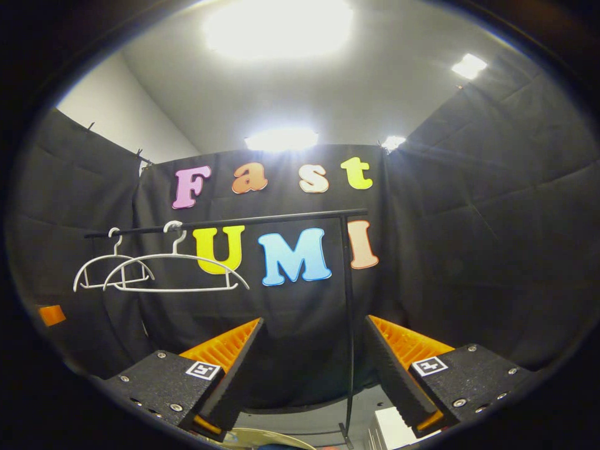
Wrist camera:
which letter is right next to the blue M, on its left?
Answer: The yellow U is just left of the blue M.
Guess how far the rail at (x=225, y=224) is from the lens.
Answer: Roughly 0.45 metres from the viewpoint.
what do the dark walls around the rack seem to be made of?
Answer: They look like black fabric curtains.
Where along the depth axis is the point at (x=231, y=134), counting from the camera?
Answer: It's about 2.91 metres away.
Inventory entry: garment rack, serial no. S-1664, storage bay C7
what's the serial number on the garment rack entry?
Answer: The garment rack's serial number is S-1664.
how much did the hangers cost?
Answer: Can't tell from a photo.
